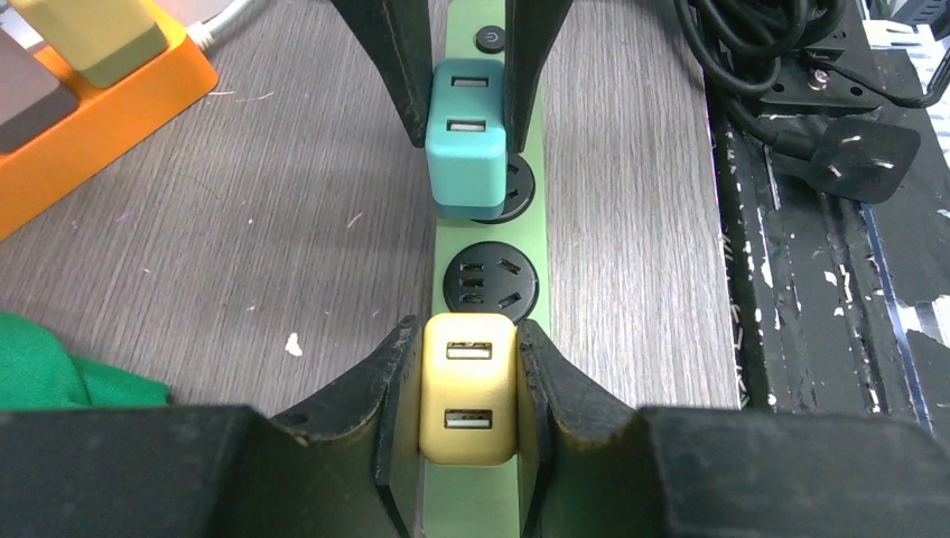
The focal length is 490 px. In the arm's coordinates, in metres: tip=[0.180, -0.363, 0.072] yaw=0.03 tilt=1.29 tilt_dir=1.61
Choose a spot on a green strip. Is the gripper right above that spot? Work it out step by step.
Green strip: pixel (469, 510)
Spot straight below the gripper: (466, 330)
Error right in the image ≈ -0.001 m
Error up in the image ≈ -0.051 m
Image right, in the arm's axes = (cos(yaw), sin(yaw)) = (cos(0.03), sin(0.03)) = (1.000, 0.030)
Image up, in the arm's axes = (-sin(yaw), cos(yaw)) = (-0.030, 1.000)
Move = error right · image right + error up · image up = -0.001 · (1.000, 0.030) + (-0.051) · (-0.030, 1.000) = (0.001, -0.051) m
Goal = tip + move = (0.180, -0.363) + (0.001, -0.051) = (0.181, -0.414) m
Length of the move = √(0.001² + (-0.051)²) = 0.051 m
Lined up (within 0.02 m)? 0.051 ≥ 0.02, so no
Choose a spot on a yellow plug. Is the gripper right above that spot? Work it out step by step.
Yellow plug: pixel (469, 411)
Spot straight below the gripper: (466, 330)
Error right in the image ≈ 0.001 m
Error up in the image ≈ -0.026 m
Image right, in the arm's axes = (cos(yaw), sin(yaw)) = (cos(0.03), sin(0.03)) = (1.000, 0.030)
Image up, in the arm's axes = (-sin(yaw), cos(yaw)) = (-0.030, 1.000)
Move = error right · image right + error up · image up = 0.001 · (1.000, 0.030) + (-0.026) · (-0.030, 1.000) = (0.002, -0.026) m
Goal = tip + move = (0.180, -0.363) + (0.002, -0.026) = (0.182, -0.389) m
Length of the move = √(0.002² + (-0.026)²) = 0.026 m
Lined up (within 0.02 m)? 0.026 ≥ 0.02, so no
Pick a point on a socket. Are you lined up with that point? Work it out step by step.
Socket: pixel (490, 285)
Spot straight below the gripper: (466, 330)
Error right in the image ≈ 0.007 m
Error up in the image ≈ 0.026 m
Image right, in the arm's axes = (cos(yaw), sin(yaw)) = (cos(0.03), sin(0.03)) = (1.000, 0.030)
Image up, in the arm's axes = (-sin(yaw), cos(yaw)) = (-0.030, 1.000)
Move = error right · image right + error up · image up = 0.007 · (1.000, 0.030) + 0.026 · (-0.030, 1.000) = (0.006, 0.026) m
Goal = tip + move = (0.180, -0.363) + (0.006, 0.026) = (0.186, -0.337) m
Length of the move = √(0.006² + 0.026²) = 0.027 m
Lined up (within 0.02 m)? 0.027 ≥ 0.02, so no
